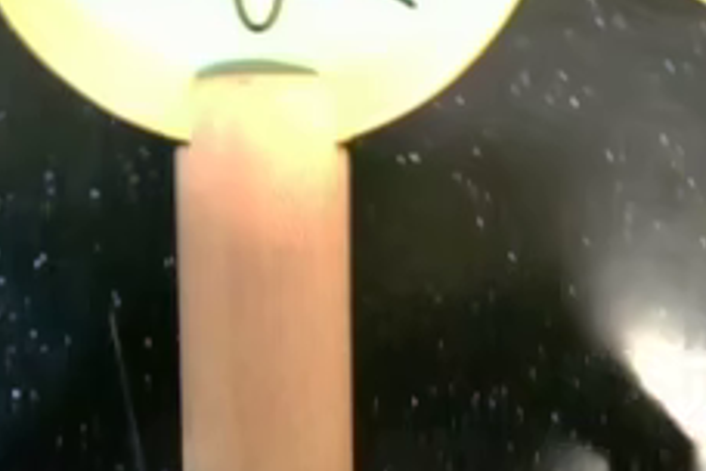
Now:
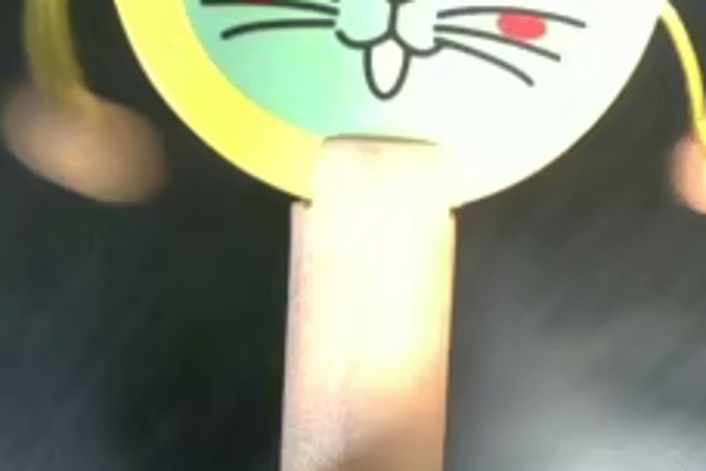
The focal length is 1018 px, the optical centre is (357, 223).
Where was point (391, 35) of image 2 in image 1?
moved
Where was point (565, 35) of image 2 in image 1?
moved
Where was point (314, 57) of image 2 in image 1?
moved
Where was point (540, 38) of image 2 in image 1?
moved
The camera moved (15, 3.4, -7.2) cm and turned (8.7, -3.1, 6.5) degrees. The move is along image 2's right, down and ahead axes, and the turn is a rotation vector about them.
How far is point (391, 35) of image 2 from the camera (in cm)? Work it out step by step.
Match in image 1: it moved, so can't triangulate
Estimated depth ≈ 10.0 cm
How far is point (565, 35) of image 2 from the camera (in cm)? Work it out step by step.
Match in image 1: it moved, so can't triangulate
Estimated depth ≈ 10.2 cm
